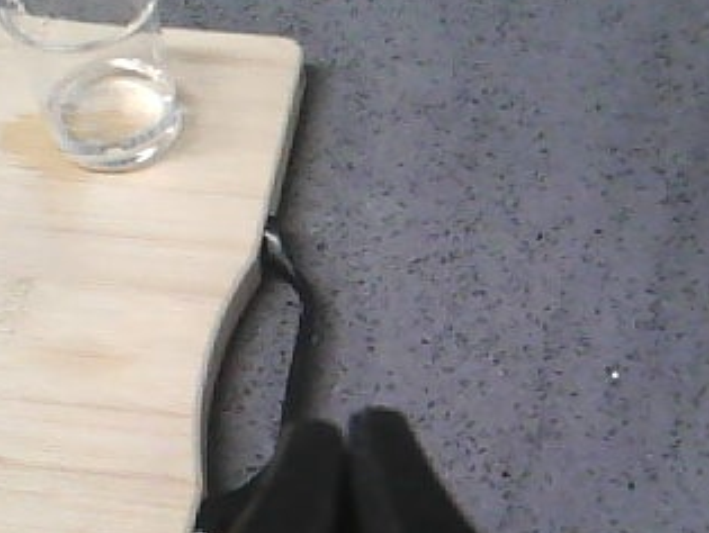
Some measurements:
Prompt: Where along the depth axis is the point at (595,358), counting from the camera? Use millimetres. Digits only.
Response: 338

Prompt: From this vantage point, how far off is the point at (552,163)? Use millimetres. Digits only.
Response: 384

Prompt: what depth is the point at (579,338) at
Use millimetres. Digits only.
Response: 342

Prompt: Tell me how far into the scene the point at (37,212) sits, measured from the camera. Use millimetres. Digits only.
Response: 353

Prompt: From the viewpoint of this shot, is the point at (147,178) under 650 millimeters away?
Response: yes

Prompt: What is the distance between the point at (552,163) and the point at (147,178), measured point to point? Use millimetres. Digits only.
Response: 140

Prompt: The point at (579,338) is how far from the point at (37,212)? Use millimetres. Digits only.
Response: 176

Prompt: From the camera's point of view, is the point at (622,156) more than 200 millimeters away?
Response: yes

